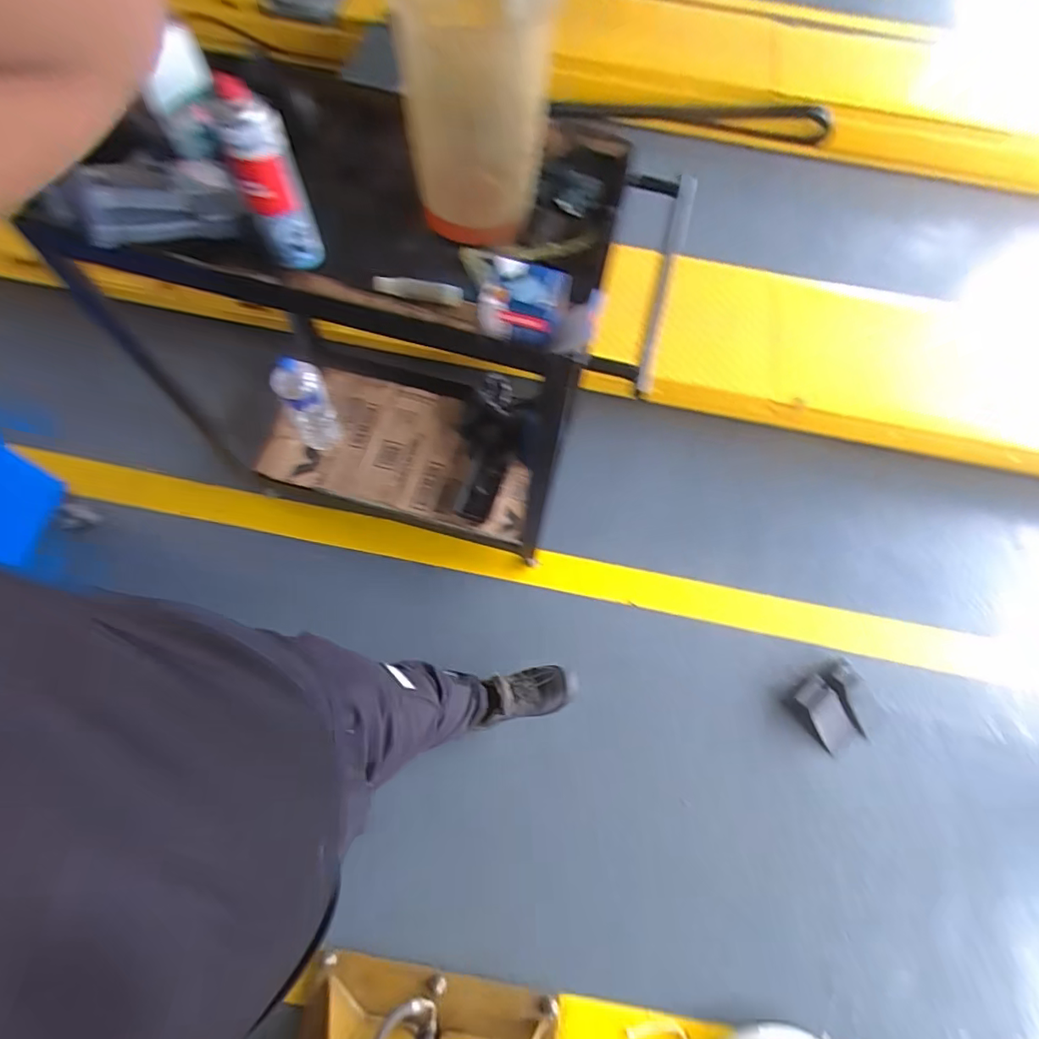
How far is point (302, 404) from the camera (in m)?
1.307
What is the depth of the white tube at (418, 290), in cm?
73.8
